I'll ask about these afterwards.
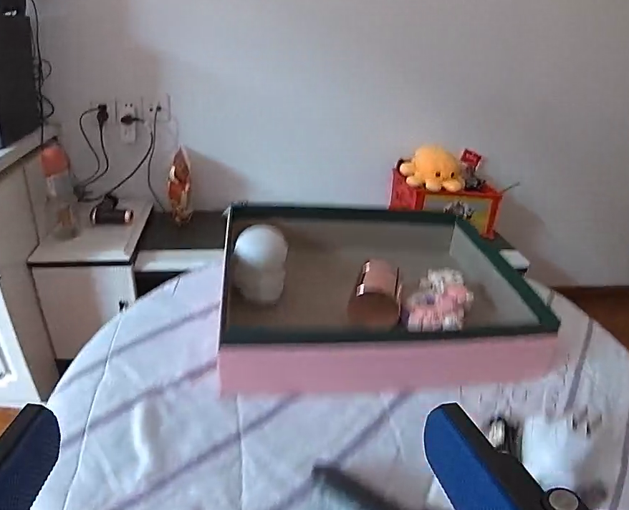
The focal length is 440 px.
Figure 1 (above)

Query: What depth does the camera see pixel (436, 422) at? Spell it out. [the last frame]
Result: Ten centimetres.
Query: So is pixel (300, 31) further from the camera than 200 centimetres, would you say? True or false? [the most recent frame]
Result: False.
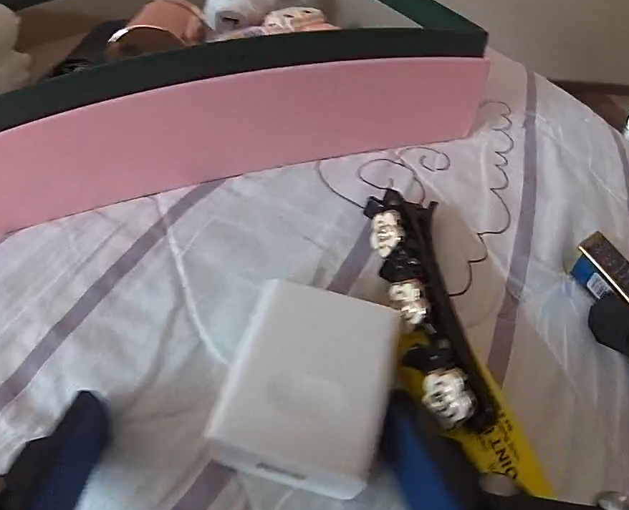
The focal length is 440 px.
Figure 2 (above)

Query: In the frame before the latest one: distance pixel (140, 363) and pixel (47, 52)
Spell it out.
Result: One hundred twenty-five centimetres.
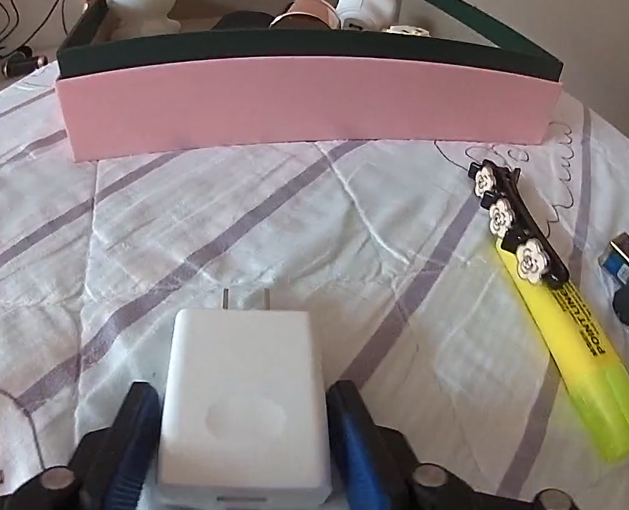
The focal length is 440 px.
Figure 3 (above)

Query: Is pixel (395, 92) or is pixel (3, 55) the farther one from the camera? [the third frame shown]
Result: Pixel (3, 55).
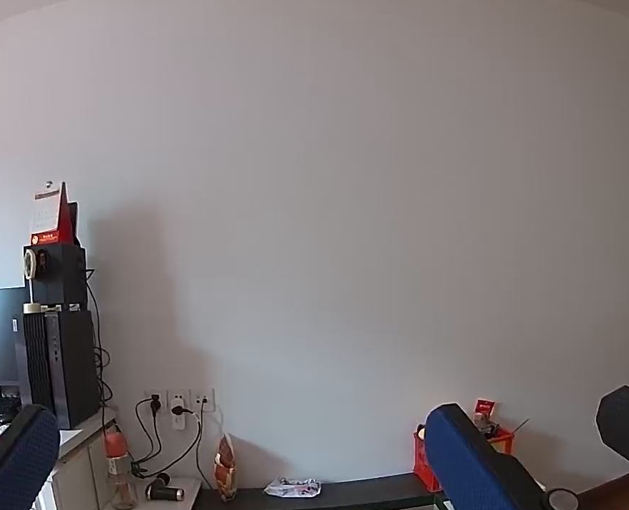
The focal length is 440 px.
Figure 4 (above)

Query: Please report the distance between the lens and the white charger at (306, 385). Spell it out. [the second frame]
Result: Ten centimetres.
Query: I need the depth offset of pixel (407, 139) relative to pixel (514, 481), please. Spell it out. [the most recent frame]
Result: One hundred sixty centimetres.
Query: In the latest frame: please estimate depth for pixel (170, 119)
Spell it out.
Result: One hundred fifty-nine centimetres.
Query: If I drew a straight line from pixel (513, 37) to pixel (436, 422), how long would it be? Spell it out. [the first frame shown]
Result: One hundred sixty-three centimetres.
